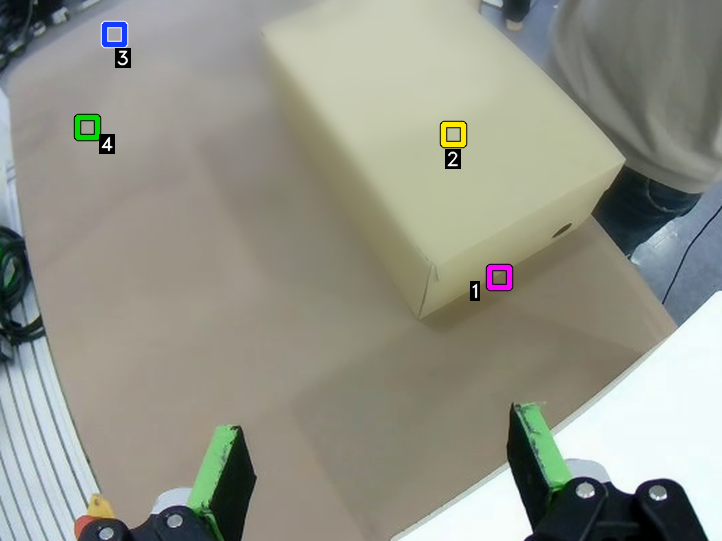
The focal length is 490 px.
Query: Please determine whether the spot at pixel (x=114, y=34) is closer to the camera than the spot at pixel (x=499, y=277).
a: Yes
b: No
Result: b
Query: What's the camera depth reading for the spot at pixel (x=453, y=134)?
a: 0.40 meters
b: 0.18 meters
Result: a
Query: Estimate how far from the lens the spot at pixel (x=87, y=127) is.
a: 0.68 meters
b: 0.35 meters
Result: a
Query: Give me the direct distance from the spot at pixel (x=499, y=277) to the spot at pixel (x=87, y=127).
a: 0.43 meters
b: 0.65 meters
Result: b
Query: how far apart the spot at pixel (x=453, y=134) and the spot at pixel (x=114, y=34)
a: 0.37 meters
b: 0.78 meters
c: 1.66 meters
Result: b
